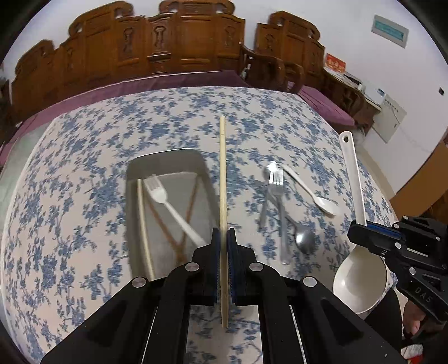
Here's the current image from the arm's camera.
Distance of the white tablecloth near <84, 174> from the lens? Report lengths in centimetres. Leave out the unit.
26.9

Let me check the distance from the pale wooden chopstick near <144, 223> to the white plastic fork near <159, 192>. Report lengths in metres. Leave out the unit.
0.057

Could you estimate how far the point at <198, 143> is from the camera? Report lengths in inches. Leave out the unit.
14.0

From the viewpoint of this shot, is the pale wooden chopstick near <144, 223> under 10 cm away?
No

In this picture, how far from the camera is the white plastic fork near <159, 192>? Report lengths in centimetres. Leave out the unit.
26.5

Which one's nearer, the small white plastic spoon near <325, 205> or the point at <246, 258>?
point at <246, 258>

